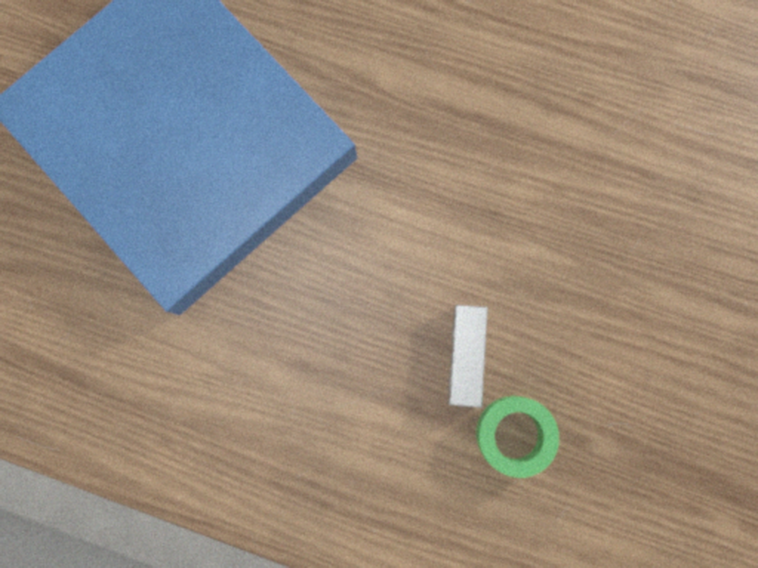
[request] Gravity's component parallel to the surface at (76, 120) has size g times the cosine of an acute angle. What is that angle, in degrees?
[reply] 90°
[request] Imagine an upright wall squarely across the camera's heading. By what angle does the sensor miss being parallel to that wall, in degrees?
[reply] 83°
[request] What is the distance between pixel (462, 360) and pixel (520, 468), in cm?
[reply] 8 centimeters
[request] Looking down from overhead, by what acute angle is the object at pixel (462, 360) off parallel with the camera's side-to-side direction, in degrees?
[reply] 86°
